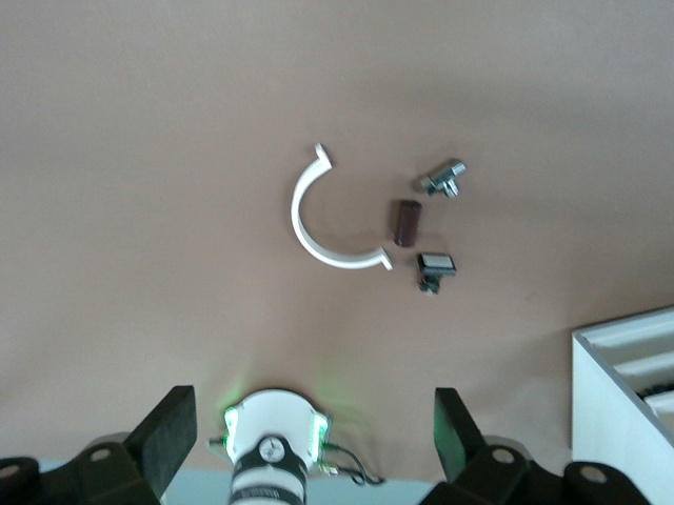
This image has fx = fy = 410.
[request] What distance separates the surface at (508,185) from the camera? Reply in plain English.
[reply] Along the camera's viewing axis, the surface at (508,185) is 558 mm out.
[request] Let me know the depth of the surface at (6,189). Reply in plain English.
[reply] The camera is separated from the surface at (6,189) by 536 mm.
[request] Estimate depth: the surface at (648,465). Reply in plain English.
[reply] The distance between the lens and the surface at (648,465) is 554 mm.
